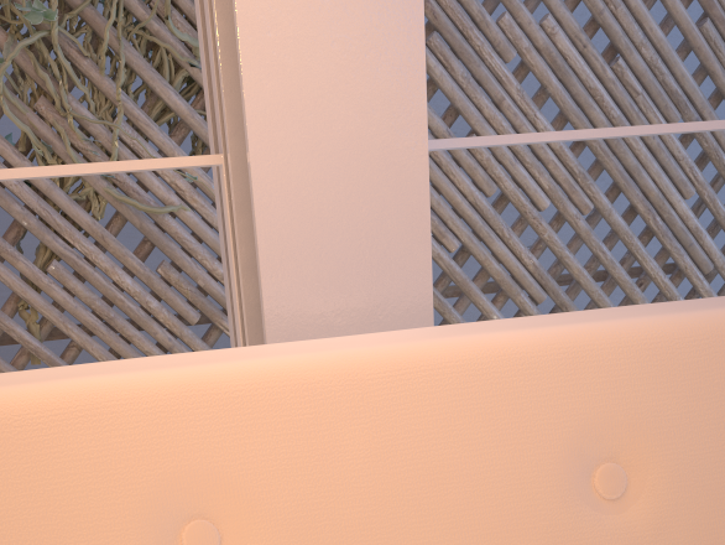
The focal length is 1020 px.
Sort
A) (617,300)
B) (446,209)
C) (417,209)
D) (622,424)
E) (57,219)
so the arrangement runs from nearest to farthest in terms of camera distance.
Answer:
(622,424) < (417,209) < (57,219) < (446,209) < (617,300)

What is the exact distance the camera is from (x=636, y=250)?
2969 millimetres

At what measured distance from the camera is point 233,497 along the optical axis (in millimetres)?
495

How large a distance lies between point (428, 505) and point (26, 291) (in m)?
1.96

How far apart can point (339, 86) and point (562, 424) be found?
1.44 ft

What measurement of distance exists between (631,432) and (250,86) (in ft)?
1.50

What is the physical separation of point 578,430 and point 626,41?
2.51 m

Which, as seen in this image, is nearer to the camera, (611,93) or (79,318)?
(79,318)

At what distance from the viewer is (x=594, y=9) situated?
2906 millimetres

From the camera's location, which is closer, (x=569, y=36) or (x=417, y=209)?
(x=417, y=209)

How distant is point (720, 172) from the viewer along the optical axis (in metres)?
3.09

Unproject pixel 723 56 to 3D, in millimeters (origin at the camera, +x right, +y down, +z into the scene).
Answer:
(905, -488, 3061)

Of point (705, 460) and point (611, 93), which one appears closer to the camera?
point (705, 460)

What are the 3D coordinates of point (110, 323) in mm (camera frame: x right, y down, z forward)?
(-561, 104, 2400)

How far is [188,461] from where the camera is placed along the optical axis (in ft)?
1.62

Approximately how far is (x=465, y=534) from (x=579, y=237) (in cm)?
246

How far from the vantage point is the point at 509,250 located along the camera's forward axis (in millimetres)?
2814

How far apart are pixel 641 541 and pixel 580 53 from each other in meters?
2.47

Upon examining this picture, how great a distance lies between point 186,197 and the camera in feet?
8.14

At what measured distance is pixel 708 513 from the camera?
56 cm

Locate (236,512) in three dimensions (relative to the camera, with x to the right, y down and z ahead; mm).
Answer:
(-60, 108, 494)

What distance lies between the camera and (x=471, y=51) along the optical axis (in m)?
2.77

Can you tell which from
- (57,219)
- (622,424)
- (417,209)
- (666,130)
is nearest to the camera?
(622,424)
